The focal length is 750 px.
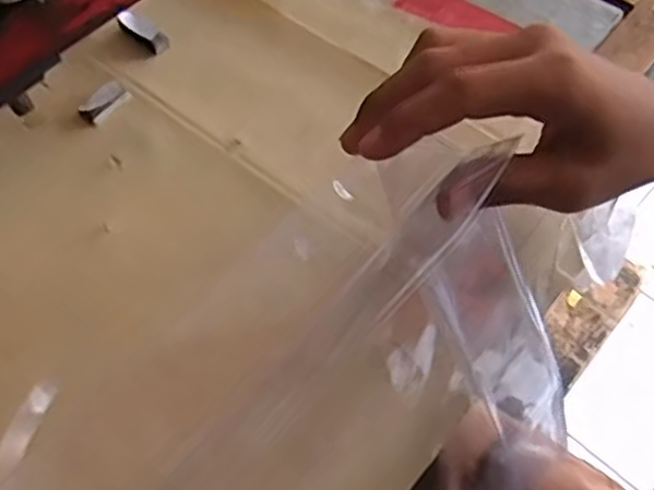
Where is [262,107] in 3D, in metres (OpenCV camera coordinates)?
(-0.035, -0.077, 0.417)

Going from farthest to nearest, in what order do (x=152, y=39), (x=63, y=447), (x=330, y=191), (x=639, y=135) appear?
1. (x=152, y=39)
2. (x=330, y=191)
3. (x=63, y=447)
4. (x=639, y=135)

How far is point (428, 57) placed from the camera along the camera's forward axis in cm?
28.8

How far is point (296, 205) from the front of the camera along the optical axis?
1.237 feet

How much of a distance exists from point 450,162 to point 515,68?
0.05 m

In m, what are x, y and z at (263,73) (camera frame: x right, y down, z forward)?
(-0.036, -0.100, 0.433)

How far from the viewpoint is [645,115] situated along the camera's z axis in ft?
0.93

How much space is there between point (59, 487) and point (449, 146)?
0.20 meters

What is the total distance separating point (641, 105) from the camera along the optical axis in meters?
0.28

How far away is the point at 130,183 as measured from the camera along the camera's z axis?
39.6cm

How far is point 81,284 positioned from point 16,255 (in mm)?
38

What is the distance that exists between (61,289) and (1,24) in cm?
12.8

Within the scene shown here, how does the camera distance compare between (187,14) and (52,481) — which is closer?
(52,481)

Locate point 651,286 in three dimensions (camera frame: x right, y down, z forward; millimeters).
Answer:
(619, 81, 1375)

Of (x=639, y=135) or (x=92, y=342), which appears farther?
(x=92, y=342)

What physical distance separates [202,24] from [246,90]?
0.06 metres

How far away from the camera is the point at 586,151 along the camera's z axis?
11.06 inches

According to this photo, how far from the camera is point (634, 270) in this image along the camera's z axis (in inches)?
55.18

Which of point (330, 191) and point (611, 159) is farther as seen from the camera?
point (330, 191)

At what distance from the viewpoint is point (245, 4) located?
465mm

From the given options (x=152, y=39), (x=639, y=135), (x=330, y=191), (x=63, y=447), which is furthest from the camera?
(x=152, y=39)

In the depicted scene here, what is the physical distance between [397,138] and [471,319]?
0.364ft

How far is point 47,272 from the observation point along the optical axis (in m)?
0.37
